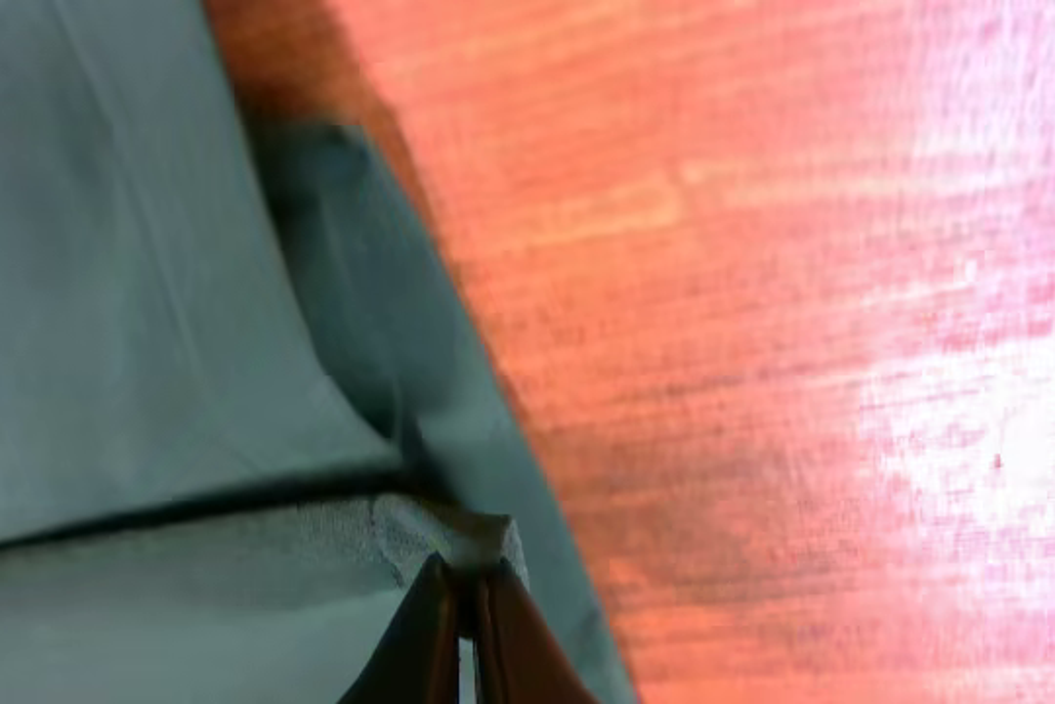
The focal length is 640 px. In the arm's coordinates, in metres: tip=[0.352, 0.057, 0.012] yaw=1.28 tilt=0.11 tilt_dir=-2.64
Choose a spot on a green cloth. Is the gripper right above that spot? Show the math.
Green cloth: at (174, 360)
Spot straight below the gripper: (486, 511)
Error right in the image ~ -0.052 m
Error up in the image ~ 0.027 m
Image right, in the arm's axes = (cos(yaw), sin(yaw)) = (cos(1.28), sin(1.28)) = (0.287, 0.958)
Image up, in the arm's axes = (-sin(yaw), cos(yaw)) = (-0.958, 0.287)
Move = error right * image right + error up * image up = -0.052 * (0.287, 0.958) + 0.027 * (-0.958, 0.287) = (-0.041, -0.042) m
Target = tip + move = (0.352, 0.057) + (-0.041, -0.042) = (0.311, 0.015) m
Distance to move = sqrt((-0.041)**2 + (-0.042)**2) = 0.059 m
Lined up (within 0.02 m)? 0.059 >= 0.02, so no
